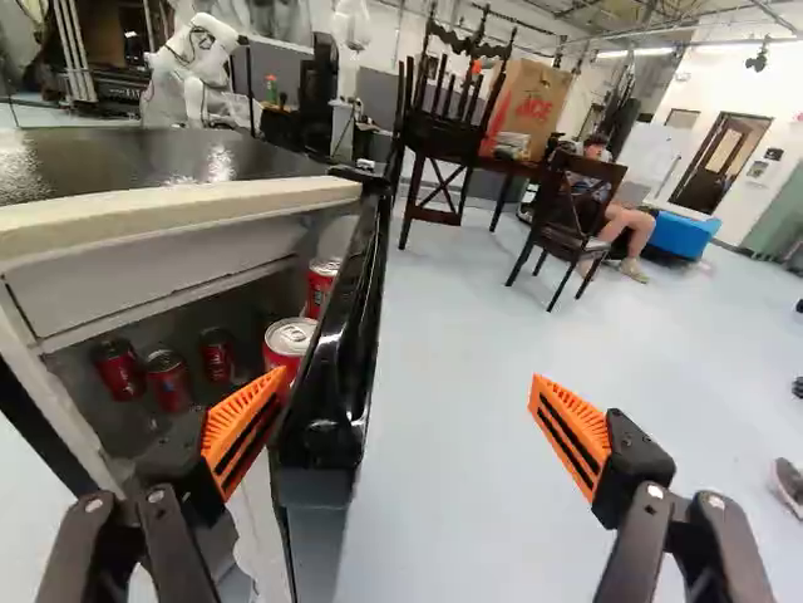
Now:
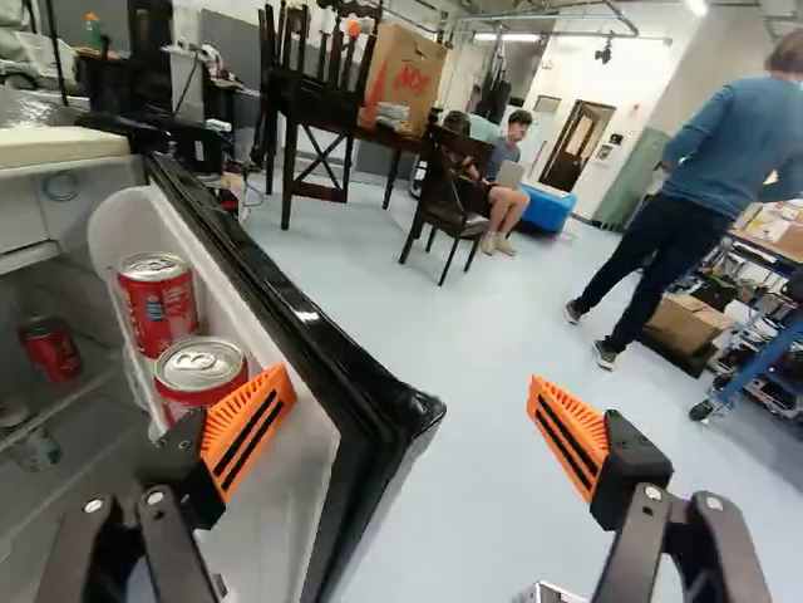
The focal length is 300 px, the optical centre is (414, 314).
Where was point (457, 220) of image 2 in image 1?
[575, 245]
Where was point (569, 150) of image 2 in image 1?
[709, 167]
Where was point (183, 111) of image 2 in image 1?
[340, 152]
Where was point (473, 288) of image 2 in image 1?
[585, 315]
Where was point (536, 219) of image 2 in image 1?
[666, 244]
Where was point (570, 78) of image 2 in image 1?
[712, 89]
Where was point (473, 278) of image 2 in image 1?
[586, 305]
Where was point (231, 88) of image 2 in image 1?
[370, 130]
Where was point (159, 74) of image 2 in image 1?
[320, 122]
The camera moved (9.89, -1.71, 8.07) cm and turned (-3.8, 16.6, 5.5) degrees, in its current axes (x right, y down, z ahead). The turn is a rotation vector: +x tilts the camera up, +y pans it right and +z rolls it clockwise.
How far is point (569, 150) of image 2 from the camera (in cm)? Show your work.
Same point in image 1: (709, 167)
Lens distortion: small
Corrected for the turn = (709, 167) rotated by (3.8, -16.6, -5.5) degrees = (567, 153)
Shift in y = 153 - 150 = 3 px, too small to triangulate
Estimated depth ~ 618.4 cm
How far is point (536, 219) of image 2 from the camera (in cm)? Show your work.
Same point in image 1: (666, 244)
Lens distortion: small
Corrected for the turn = (666, 244) rotated by (3.8, -16.6, -5.5) degrees = (540, 219)
Shift in x = 540 - 536 = 4 px, too small to triangulate
Estimated depth ~ 399.5 cm
